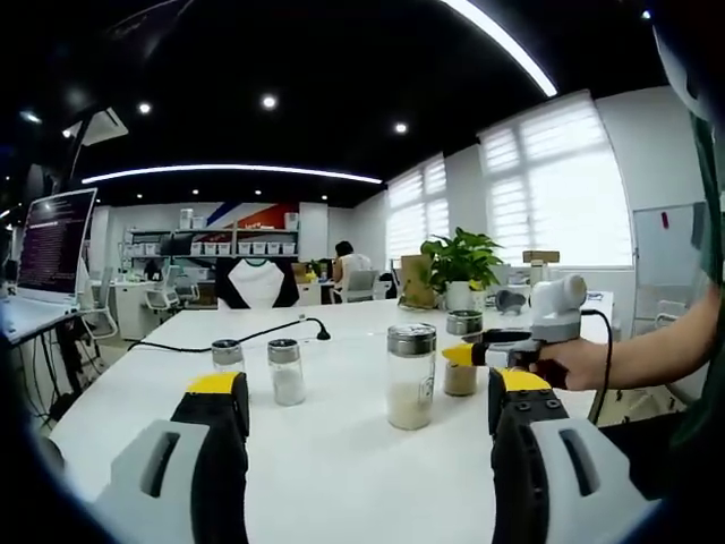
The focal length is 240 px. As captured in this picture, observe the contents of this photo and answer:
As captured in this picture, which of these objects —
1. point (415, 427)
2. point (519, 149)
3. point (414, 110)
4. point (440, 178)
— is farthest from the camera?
point (440, 178)

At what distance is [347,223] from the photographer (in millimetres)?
5926

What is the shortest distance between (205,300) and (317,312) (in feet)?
12.230

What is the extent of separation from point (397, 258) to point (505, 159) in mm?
2589

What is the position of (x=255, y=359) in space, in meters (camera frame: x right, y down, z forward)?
(-0.240, 0.190, 0.429)

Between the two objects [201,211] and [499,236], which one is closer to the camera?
[499,236]

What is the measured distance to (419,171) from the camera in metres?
3.681

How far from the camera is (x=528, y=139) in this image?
1892 millimetres

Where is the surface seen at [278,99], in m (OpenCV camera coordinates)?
(-1.094, -1.998, 2.132)

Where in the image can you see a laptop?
(54, 244)

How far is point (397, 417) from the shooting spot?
0.759 feet

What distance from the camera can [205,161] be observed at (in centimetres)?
313.3

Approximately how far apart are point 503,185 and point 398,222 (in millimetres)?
2222

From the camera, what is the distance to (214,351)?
0.810 ft

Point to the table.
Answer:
[340, 476]

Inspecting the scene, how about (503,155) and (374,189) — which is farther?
(374,189)

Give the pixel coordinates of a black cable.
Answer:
(244, 337)

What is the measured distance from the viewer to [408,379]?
0.745ft

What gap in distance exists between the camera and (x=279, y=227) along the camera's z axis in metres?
5.152

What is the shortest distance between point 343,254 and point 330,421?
294.0cm

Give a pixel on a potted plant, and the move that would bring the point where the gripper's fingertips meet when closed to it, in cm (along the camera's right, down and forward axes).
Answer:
[459,266], offset (35.9, -5.7, 78.8)
